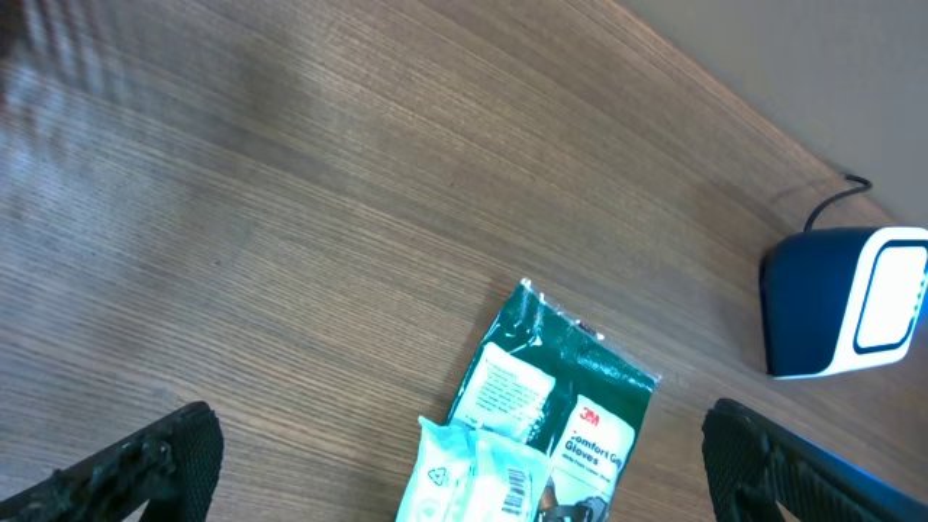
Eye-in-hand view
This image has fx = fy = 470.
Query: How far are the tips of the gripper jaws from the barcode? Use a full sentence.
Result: The separation between the fingertips and the barcode measures 19.0 centimetres.
